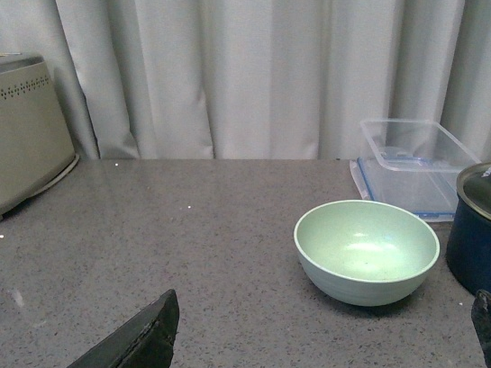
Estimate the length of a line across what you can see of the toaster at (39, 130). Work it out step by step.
Actual size ~ 21.5 cm
Edge pixels: (39, 55), (39, 192)
Size in pixels = 192 - 55 = 137 px
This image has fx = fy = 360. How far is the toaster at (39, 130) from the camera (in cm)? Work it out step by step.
Distance = focal length * actual size / size in pixels = 360 * 21.5 / 137 = 56.5 cm
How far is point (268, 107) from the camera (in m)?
0.615
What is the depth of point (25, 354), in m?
0.303
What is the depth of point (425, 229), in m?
0.361
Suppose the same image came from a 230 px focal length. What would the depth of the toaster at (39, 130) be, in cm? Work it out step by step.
Distance = focal length * actual size / size in pixels = 230 * 21.5 / 137 = 36.1 cm
